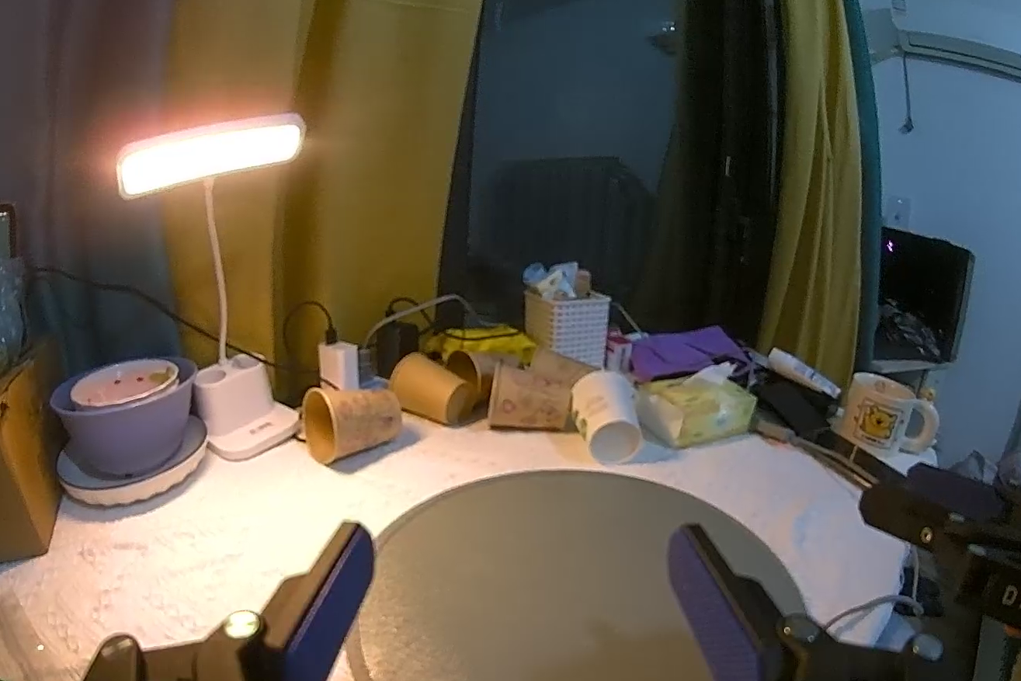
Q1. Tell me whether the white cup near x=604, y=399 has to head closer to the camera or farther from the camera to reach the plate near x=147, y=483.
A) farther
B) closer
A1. B

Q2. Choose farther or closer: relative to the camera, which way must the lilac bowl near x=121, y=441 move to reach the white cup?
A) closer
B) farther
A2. B

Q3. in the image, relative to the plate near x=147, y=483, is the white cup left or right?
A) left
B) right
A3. B

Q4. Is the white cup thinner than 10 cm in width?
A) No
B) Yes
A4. B

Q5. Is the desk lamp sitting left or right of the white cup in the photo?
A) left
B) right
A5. A

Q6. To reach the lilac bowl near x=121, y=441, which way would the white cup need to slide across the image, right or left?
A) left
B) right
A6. A

